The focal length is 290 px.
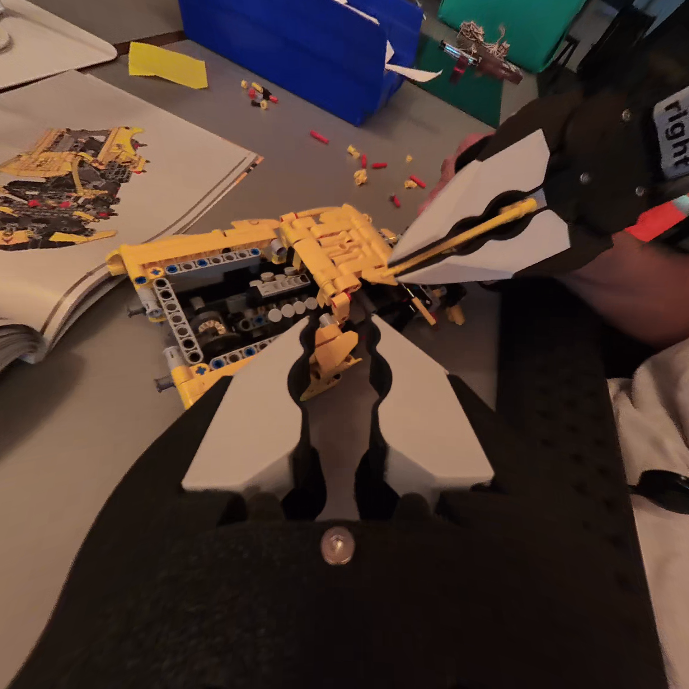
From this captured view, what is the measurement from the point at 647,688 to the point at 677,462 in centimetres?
28.2

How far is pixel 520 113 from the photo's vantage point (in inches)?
5.71

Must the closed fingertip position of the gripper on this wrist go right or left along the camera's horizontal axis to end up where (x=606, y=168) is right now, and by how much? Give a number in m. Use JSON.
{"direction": "right", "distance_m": 0.142}

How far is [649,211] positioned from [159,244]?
2.365m

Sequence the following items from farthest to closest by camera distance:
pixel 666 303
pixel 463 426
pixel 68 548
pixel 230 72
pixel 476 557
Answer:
pixel 230 72 > pixel 666 303 > pixel 68 548 > pixel 463 426 > pixel 476 557

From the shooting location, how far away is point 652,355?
295 mm

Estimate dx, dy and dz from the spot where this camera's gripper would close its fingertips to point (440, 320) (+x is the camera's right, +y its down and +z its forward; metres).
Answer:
(0.087, -0.008, 0.110)

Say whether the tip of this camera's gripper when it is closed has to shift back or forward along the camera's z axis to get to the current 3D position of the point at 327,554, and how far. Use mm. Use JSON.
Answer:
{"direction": "back", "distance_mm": 104}

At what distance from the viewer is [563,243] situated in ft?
0.524

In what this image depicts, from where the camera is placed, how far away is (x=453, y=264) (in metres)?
0.141

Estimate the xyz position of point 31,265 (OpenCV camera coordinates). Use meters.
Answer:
(-0.176, -0.044, 0.162)

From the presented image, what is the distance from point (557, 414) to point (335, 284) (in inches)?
7.70

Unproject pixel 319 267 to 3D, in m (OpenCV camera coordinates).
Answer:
(-0.014, -0.042, 0.160)

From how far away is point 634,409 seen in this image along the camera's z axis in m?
0.251

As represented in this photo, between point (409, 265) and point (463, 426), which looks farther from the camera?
point (409, 265)

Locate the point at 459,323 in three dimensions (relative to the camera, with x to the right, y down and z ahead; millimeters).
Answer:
(104, -19, 260)

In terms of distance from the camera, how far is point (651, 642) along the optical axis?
155 millimetres

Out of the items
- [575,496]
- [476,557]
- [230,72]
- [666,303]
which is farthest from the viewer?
[230,72]

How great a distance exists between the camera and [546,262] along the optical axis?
0.159 meters

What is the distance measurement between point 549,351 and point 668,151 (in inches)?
5.80

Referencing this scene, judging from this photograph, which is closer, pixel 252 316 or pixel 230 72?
pixel 252 316

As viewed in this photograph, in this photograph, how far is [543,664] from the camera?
3.8 centimetres

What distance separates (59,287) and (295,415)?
174mm

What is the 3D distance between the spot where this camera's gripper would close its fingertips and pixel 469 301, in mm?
185

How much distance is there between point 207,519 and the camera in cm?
5.7

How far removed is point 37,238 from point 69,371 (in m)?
0.086

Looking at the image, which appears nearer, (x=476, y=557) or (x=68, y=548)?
(x=476, y=557)
